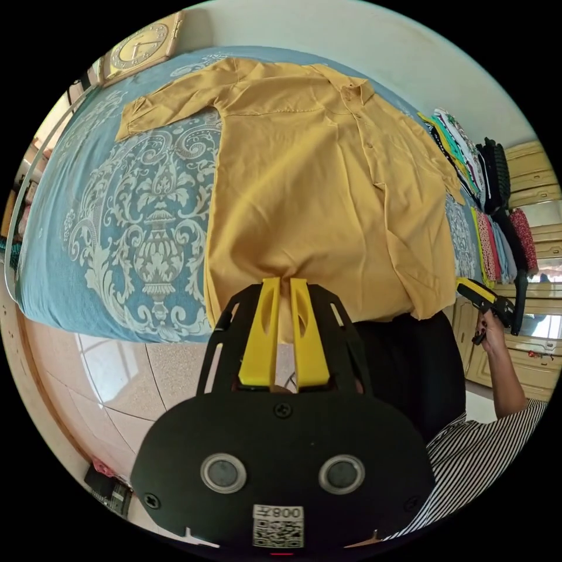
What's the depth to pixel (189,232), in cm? 17.9 cm.
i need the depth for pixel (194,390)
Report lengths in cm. 70.5 cm.
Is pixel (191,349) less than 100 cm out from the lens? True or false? True.
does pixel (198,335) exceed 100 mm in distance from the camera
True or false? True.
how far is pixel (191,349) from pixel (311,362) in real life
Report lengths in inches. 32.7 in.
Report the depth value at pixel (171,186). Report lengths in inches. 6.8 in.
